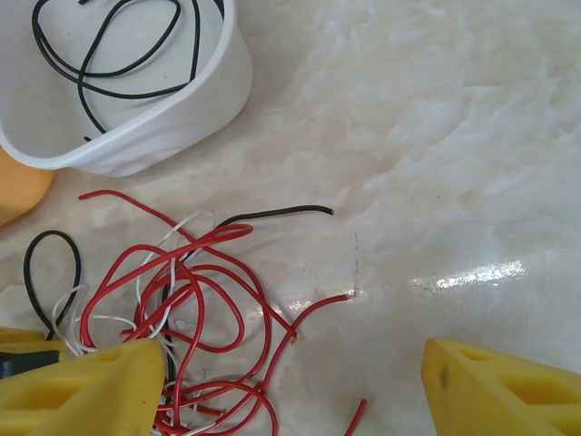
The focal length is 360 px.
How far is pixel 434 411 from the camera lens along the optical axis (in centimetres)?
8.8

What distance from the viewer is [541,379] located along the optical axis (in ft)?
0.231

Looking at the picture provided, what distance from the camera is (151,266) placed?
0.218 meters

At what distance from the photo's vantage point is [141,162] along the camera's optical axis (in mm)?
233

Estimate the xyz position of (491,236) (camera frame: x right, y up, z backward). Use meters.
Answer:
(0.111, -0.008, -0.196)

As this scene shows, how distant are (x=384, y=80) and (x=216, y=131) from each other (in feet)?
0.383

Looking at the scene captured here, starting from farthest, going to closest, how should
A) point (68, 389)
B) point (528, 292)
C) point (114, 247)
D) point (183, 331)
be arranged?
point (114, 247) → point (183, 331) → point (528, 292) → point (68, 389)

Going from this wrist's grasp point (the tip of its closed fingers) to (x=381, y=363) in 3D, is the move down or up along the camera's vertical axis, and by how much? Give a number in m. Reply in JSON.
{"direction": "down", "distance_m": 0.044}

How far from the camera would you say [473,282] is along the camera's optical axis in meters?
0.194

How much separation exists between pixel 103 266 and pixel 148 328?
65mm

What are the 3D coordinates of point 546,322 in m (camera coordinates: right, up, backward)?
(0.132, -0.052, -0.183)

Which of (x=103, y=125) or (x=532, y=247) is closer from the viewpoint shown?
(x=532, y=247)

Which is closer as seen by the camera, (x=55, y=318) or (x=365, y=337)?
(x=365, y=337)

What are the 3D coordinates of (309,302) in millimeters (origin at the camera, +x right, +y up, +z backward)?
(11, -48, -215)

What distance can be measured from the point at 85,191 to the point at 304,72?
18.4 centimetres

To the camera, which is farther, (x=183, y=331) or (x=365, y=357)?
(x=183, y=331)

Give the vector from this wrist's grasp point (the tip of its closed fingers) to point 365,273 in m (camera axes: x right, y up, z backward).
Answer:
(0.043, 0.005, -0.116)

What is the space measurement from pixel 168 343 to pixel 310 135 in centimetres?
16.1

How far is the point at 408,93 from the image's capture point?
0.220 metres

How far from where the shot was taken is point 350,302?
20.9 cm

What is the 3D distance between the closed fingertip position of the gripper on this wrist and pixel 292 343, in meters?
0.125

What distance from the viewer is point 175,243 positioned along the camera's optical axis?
0.243 metres

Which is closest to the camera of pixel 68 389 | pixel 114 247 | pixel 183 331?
pixel 68 389

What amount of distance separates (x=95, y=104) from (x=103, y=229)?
99mm

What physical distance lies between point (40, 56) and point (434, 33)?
28.5cm

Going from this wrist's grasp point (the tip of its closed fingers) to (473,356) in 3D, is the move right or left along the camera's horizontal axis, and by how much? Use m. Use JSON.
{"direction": "right", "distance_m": 0.040}

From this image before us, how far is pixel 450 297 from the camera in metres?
0.196
